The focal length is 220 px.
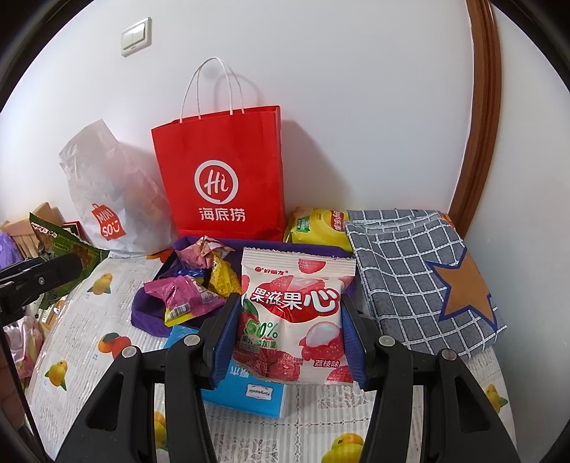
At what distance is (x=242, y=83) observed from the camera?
0.337m

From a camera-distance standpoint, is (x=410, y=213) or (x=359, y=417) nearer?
(x=359, y=417)

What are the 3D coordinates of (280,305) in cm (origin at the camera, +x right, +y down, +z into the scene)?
(-0.4, 3.0, 10.4)

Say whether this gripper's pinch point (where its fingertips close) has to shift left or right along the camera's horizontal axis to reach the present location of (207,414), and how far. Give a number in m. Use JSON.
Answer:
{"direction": "left", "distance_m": 0.102}

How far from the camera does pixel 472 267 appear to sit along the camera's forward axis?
0.316 m

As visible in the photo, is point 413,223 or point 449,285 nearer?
point 449,285

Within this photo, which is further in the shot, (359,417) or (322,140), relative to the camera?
(322,140)

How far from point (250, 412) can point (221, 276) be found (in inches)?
8.35

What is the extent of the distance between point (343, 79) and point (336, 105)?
0.057m

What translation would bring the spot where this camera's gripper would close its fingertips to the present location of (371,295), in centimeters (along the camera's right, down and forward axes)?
(11.6, 4.0, 16.2)

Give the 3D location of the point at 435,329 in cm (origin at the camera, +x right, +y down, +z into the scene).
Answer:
(22.0, 13.2, 25.8)

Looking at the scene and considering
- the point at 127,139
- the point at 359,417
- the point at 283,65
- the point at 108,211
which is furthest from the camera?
the point at 127,139

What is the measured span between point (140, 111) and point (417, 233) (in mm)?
667

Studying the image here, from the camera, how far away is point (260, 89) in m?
0.347

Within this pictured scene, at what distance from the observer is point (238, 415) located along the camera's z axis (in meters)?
0.200

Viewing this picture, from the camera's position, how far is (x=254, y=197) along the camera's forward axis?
36.7 centimetres

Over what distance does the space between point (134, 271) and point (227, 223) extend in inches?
9.53

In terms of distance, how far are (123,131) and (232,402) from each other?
23.24 inches

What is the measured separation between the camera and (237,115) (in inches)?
10.98

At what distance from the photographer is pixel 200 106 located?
36.1 cm

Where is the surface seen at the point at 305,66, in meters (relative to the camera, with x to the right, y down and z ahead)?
(0.030, -0.331, 0.314)

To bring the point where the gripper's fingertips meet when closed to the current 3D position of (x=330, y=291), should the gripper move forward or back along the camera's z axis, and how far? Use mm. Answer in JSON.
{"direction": "back", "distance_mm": 22}

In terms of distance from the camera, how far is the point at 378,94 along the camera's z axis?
0.339m

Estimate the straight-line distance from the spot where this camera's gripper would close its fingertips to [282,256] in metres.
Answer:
0.029

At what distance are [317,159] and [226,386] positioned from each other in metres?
0.429

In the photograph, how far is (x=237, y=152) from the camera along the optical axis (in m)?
0.319

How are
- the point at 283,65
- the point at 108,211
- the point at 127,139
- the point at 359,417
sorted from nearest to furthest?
the point at 359,417, the point at 283,65, the point at 108,211, the point at 127,139
